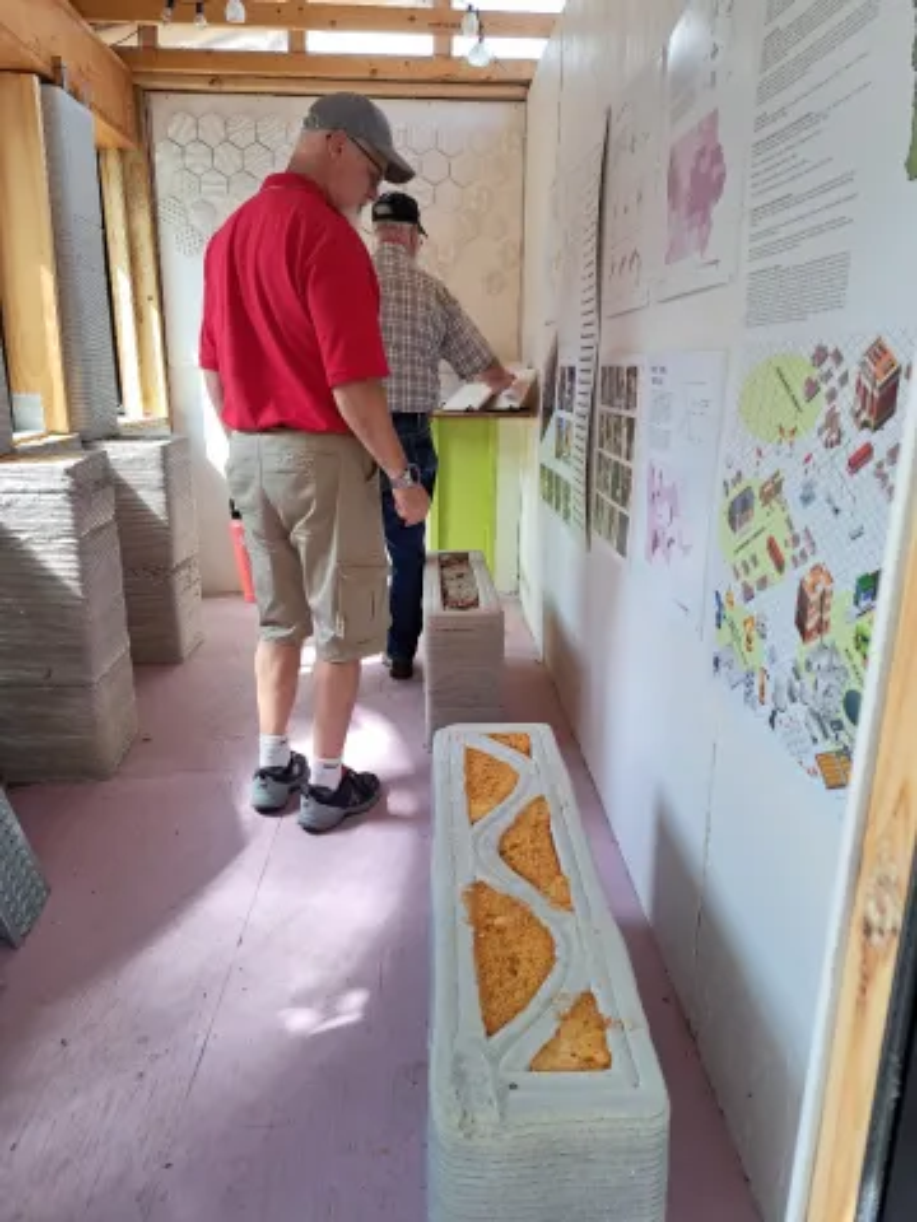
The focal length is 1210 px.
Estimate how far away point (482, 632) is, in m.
3.503
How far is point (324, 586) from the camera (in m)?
2.985
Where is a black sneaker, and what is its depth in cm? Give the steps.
Pixel: (340, 800)
Edge pixels: (299, 821), (380, 782)
Size in pixels = √((380 − 299)² + (821 − 782)²) = 90 px
True size ≈ 23.0 cm
Distance = focal length × true size / size in pixels = 1210 × 23.0 / 90 = 309.2 cm
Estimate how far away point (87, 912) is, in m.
2.752
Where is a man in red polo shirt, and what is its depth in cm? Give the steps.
Pixel: (309, 436)
Edge pixels: (314, 105), (314, 828)
Size in pixels = 828 − 105 = 723 px
True size ≈ 172.5 cm
Distance = focal length × true size / size in pixels = 1210 × 172.5 / 723 = 288.7 cm
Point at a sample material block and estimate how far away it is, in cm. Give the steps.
Pixel: (156, 546)
Edge pixels: (149, 439), (166, 663)
Size in pixels = √((166 − 149)² + (663 − 439)²) = 225 px
True size ≈ 76.8 cm
Distance = focal length × true size / size in pixels = 1210 × 76.8 / 225 = 413.0 cm
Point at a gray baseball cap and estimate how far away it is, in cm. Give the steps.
Pixel: (360, 128)
Edge pixels: (319, 98), (413, 171)
Size in pixels = √((413 − 319)² + (171 − 98)²) = 119 px
True size ≈ 27.9 cm
Distance = focal length × true size / size in pixels = 1210 × 27.9 / 119 = 283.7 cm
